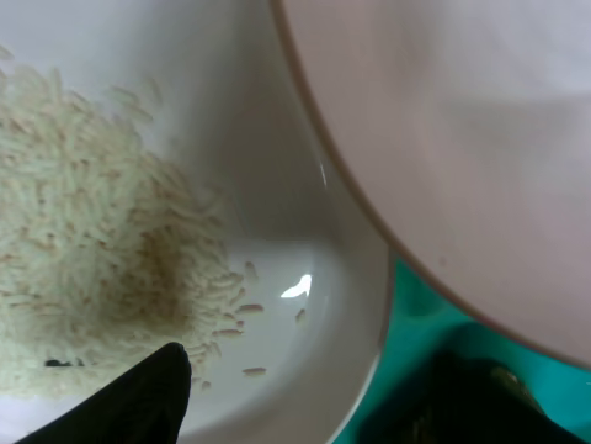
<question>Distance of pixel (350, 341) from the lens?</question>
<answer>10.0cm</answer>
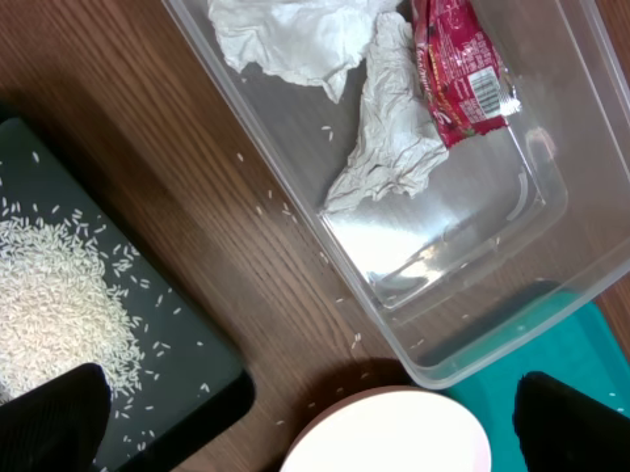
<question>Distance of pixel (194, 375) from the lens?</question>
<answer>33.4cm</answer>
